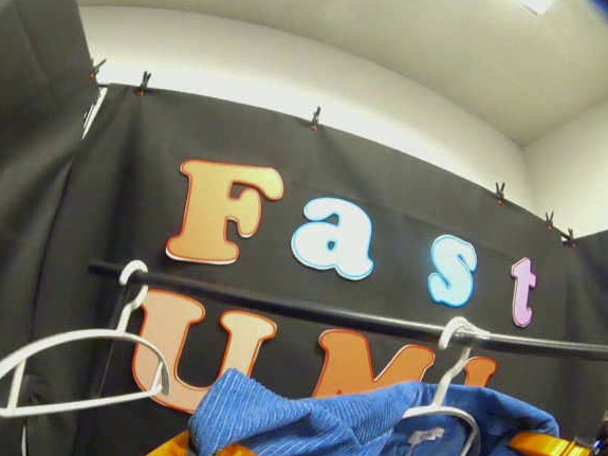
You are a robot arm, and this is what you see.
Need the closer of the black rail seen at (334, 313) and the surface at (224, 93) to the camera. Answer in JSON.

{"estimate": "black rail seen at (334, 313)"}

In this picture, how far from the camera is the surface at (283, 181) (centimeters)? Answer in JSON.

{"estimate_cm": 91.7}

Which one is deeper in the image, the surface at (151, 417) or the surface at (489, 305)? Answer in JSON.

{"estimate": "surface at (489, 305)"}

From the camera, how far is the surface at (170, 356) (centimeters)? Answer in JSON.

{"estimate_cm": 65.4}

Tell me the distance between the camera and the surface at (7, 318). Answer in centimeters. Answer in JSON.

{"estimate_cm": 49.9}

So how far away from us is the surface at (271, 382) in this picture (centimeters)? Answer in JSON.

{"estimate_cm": 71.0}

